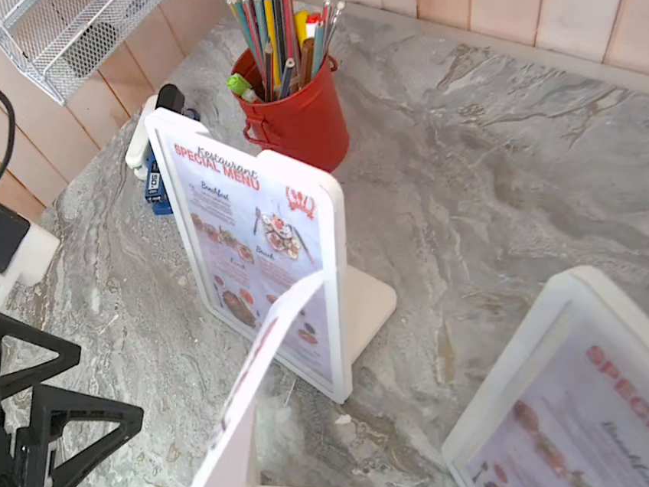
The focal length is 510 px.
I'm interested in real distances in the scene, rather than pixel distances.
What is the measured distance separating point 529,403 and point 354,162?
324mm

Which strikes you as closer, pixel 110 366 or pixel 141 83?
pixel 110 366

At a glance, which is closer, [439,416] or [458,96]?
[439,416]

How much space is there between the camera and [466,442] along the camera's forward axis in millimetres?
371

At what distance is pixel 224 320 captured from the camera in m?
0.504

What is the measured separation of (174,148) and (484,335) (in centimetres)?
28.3

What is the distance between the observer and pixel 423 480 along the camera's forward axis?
0.412 m

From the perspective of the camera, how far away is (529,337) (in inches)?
10.97

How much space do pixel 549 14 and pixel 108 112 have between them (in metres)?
0.543

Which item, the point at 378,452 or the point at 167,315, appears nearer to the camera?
the point at 378,452

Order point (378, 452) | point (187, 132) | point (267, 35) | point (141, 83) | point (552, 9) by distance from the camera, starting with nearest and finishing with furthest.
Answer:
point (187, 132)
point (378, 452)
point (267, 35)
point (552, 9)
point (141, 83)

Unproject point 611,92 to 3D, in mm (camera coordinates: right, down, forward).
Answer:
(242, -125, 536)

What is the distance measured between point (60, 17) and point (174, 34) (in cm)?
21.1

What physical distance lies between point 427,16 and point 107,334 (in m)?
0.515

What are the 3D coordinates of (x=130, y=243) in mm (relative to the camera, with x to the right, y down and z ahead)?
(-240, -1, 593)

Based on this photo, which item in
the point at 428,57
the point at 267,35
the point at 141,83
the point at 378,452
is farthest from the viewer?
the point at 141,83

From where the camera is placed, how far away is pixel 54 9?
0.534 meters

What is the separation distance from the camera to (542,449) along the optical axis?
0.299m

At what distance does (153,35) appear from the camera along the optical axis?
2.319 feet

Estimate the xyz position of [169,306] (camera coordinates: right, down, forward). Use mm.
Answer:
(-172, 64, 536)

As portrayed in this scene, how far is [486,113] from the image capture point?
0.559 m

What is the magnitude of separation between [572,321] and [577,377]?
2.6 centimetres

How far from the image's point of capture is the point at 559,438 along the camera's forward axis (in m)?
0.285
